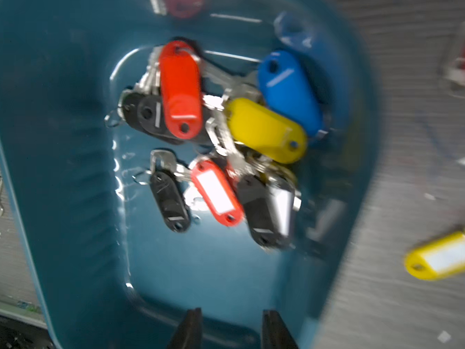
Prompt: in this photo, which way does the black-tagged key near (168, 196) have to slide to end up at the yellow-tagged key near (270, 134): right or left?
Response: right

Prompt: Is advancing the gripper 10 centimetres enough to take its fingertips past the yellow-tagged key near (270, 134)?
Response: yes

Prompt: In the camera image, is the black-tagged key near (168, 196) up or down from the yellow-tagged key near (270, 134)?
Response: down

